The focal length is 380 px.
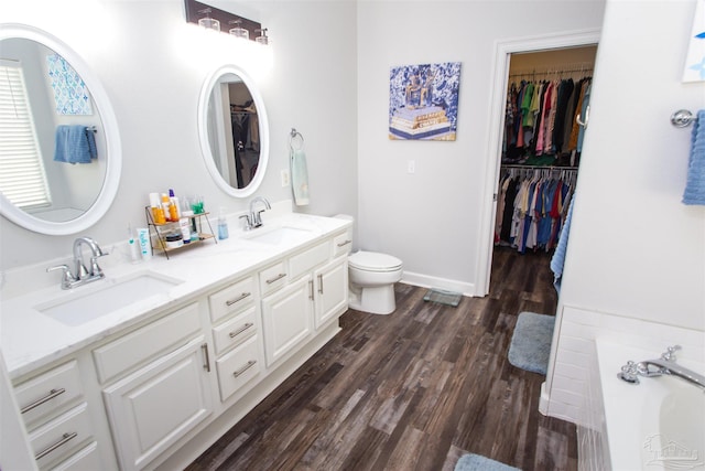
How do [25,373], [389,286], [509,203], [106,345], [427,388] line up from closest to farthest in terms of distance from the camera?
[25,373]
[106,345]
[427,388]
[389,286]
[509,203]

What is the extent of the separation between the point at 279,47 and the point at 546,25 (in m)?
1.89

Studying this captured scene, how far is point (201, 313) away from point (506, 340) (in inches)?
82.5

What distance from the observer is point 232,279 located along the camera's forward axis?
1688 millimetres

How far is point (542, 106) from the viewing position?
3971mm

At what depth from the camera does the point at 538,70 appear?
4.38 meters

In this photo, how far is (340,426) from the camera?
1.91 meters

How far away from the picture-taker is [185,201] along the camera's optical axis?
79.4 inches

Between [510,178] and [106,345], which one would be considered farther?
[510,178]

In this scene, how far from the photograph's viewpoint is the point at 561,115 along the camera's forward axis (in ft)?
12.9

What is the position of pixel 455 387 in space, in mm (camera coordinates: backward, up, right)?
(-2205, -893, 605)

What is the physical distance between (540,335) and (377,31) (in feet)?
9.17

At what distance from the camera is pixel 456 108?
306cm

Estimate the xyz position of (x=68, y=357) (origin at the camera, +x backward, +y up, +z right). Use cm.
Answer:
(-115, -37, -87)

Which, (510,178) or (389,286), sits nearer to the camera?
(389,286)

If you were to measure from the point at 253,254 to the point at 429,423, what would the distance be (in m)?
1.25

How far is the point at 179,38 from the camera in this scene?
6.21 feet

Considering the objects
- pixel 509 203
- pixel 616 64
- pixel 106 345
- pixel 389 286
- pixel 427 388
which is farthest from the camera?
pixel 509 203

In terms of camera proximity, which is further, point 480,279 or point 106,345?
point 480,279

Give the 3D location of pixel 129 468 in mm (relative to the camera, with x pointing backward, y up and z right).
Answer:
(-1376, -852, -817)

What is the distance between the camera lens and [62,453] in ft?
3.83

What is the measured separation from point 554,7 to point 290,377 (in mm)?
3045

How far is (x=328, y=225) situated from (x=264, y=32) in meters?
1.25
